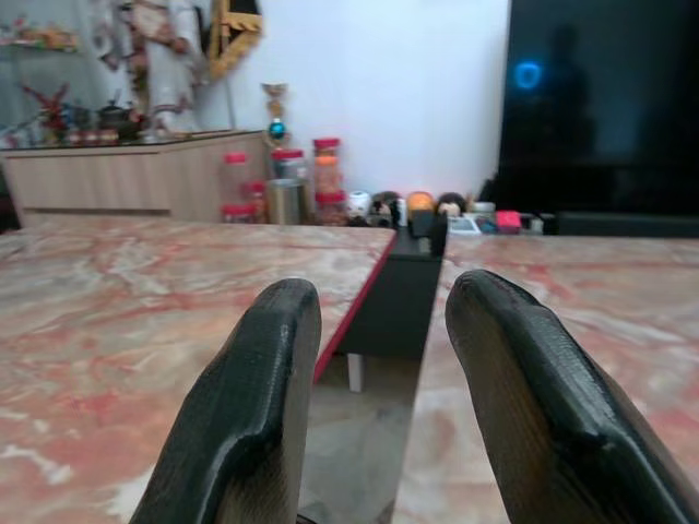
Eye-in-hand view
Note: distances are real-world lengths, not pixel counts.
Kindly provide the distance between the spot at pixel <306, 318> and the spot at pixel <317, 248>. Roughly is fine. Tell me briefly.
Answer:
0.69 meters
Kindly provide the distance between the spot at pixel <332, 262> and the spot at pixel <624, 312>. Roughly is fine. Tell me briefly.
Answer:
0.39 meters
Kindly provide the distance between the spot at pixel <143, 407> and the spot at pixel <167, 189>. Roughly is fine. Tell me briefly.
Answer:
0.88 meters
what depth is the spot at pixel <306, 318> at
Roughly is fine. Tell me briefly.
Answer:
Roughly 0.09 meters from the viewpoint.
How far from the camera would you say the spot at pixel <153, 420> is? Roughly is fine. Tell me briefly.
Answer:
Looks like 0.34 meters.
